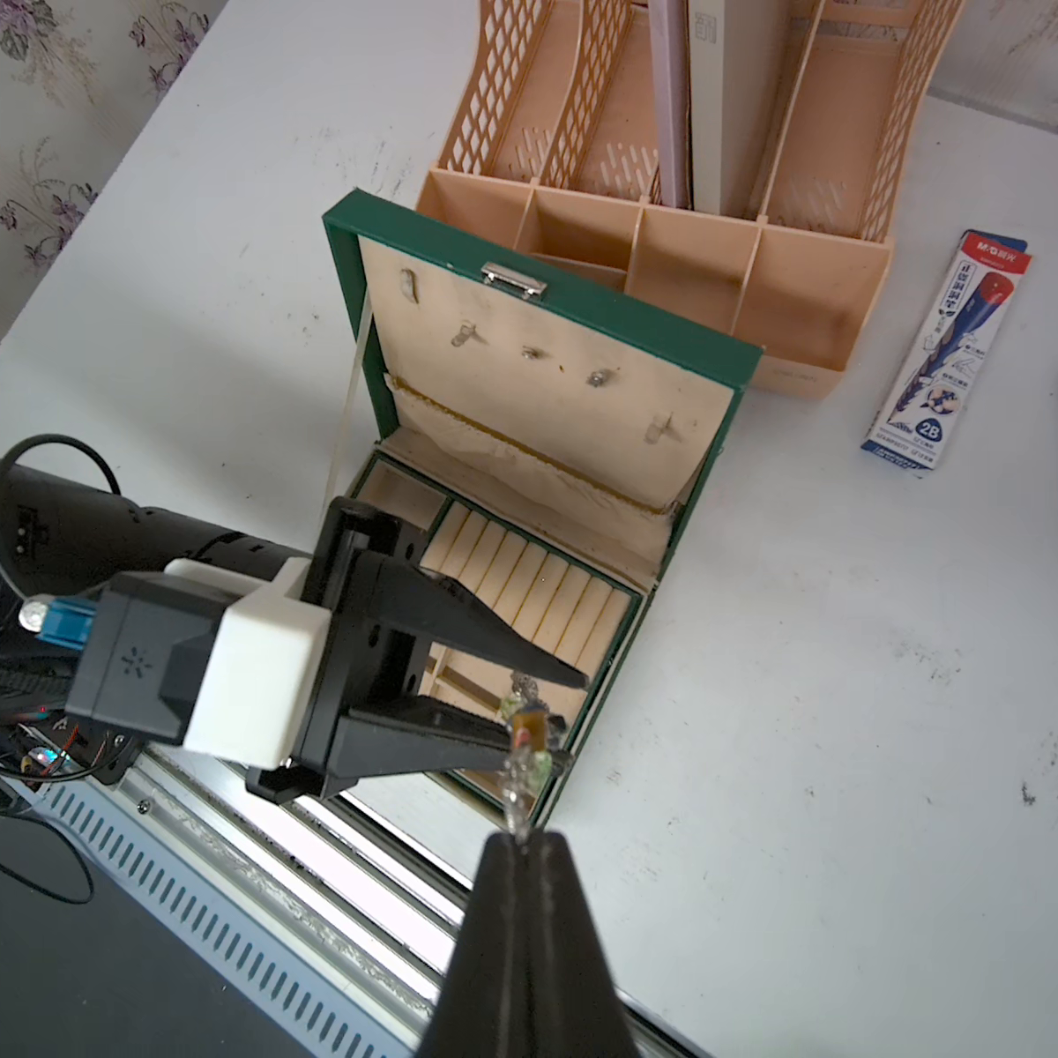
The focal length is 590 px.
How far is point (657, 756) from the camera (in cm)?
42.0
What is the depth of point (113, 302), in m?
0.57
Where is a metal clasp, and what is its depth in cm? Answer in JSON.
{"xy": [500, 277], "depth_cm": 27.8}
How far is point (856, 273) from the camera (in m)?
0.41
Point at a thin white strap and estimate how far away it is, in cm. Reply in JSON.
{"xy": [364, 328], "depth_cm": 37.0}
